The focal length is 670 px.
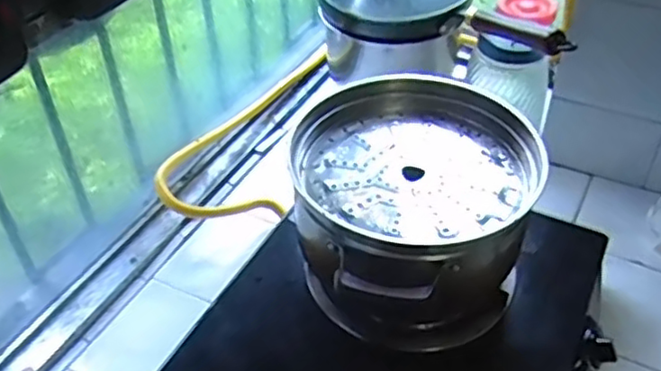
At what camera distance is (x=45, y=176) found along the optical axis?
2.697 ft

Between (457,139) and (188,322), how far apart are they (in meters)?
0.372

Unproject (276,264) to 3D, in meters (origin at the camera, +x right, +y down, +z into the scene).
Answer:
(-0.062, 0.090, 0.761)

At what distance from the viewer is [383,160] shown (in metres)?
0.683

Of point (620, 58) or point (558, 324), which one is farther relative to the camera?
point (620, 58)

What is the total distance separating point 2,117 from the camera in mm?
788

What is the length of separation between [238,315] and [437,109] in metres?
0.307

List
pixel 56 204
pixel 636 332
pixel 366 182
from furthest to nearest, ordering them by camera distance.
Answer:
pixel 56 204, pixel 636 332, pixel 366 182

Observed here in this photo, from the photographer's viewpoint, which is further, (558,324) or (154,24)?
(154,24)

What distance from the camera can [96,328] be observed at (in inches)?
30.95

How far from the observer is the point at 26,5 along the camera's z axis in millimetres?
576

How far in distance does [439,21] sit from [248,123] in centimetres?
32.5

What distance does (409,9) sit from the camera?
0.958m

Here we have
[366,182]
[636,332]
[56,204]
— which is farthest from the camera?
[56,204]

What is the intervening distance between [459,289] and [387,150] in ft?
0.517

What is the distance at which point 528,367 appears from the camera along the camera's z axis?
65.1 cm

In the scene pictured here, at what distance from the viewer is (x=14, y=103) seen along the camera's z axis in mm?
792

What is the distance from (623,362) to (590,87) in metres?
0.365

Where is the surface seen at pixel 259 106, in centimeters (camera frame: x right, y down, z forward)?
(-11.1, -12.3, 104.8)

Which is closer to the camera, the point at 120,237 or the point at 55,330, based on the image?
the point at 55,330

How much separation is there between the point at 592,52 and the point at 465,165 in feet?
1.073

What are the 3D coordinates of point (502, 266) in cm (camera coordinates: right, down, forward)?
(17.5, 8.2, 68.0)

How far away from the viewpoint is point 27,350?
0.748 m
